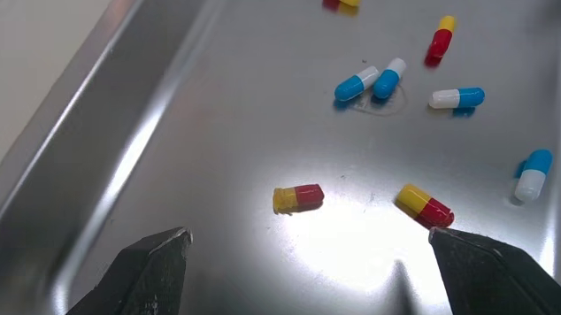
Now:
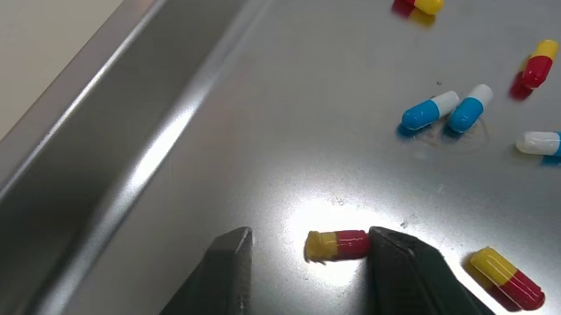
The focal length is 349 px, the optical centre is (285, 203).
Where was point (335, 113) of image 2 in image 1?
[281, 96]
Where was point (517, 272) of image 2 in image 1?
[430, 200]
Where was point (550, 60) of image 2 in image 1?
[450, 32]
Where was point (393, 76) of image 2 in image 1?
[326, 60]
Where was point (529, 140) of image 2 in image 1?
[436, 97]
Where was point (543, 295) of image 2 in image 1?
[453, 214]
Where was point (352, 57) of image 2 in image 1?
[292, 48]
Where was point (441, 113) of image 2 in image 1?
[366, 85]
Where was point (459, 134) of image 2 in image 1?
[383, 99]
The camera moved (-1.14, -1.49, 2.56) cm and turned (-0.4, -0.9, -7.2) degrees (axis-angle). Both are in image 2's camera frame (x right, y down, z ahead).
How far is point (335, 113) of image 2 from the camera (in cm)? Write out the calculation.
In image 1: (281, 96)
Lens distortion: small
With the camera's turn undone = (281, 96) rotated by (0.4, 0.9, 7.2) degrees = (300, 94)
Parallax in x = 300 - 335 = -35 px
Pixels from centre = 300 - 285 = 15 px
Depth = (focal length · move right - pixels from centre · move ahead) / parallax = (349 · (-1.14) - 15 · 2.56) / (-35) = (-397.86 - 38.4) / (-35) = -436.26 / (-35) = 12.5 cm
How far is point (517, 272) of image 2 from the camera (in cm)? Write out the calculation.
In image 1: (430, 200)
Lens distortion: small
With the camera's turn undone = (430, 200) rotated by (0.4, 0.9, 7.2) degrees = (436, 216)
Parallax in x = 436 - 517 = -81 px
Pixels from centre = 436 - 285 = 151 px
Depth = (focal length · move right - pixels from centre · move ahead) / parallax = (349 · (-1.14) - 151 · 2.56) / (-81) = (-397.86 - 386.56) / (-81) = -784.42 / (-81) = 9.7 cm
